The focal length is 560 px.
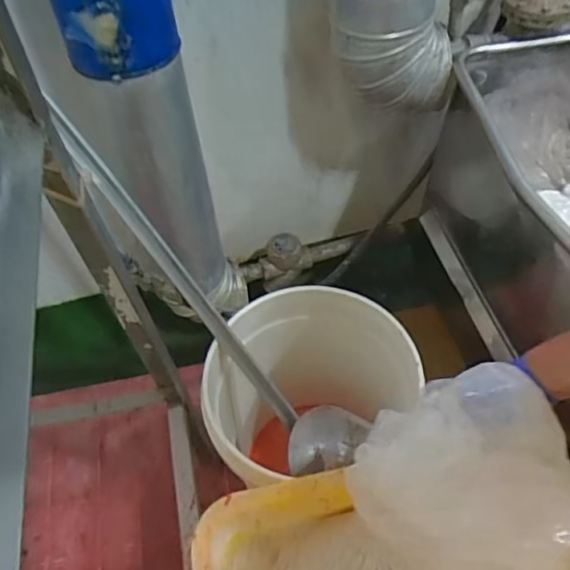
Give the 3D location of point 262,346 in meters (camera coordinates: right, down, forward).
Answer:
(-0.041, 0.113, 1.045)

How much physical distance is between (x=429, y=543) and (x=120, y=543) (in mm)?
694

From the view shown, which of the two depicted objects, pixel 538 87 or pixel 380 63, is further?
pixel 538 87

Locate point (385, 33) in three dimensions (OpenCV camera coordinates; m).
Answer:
(0.146, -0.365, 0.819)

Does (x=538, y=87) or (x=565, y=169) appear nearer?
(x=565, y=169)

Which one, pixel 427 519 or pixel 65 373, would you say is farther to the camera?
pixel 65 373

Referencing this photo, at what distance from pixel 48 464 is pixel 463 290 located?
0.87 meters

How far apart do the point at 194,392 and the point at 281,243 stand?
365 mm

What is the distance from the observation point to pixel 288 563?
2.290 ft

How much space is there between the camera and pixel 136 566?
0.97 meters

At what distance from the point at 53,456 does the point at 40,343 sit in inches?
10.86

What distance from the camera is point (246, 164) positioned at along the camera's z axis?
4.054 ft

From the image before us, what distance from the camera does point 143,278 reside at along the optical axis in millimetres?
708

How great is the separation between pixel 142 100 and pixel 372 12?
1.154 feet

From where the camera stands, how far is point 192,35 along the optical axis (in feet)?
3.28

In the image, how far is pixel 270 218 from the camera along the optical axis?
1.36m

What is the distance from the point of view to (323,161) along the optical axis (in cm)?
125.0

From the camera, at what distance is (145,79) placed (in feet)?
2.63

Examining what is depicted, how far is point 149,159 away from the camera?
0.89 m

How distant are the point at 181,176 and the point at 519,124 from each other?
860 mm

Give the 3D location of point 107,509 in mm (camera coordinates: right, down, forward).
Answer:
(-325, 410, 1031)

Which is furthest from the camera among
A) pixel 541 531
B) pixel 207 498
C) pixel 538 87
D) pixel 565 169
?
pixel 538 87

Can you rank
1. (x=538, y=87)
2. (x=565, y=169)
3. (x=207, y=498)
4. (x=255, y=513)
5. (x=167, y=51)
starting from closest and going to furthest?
(x=255, y=513) → (x=167, y=51) → (x=207, y=498) → (x=565, y=169) → (x=538, y=87)
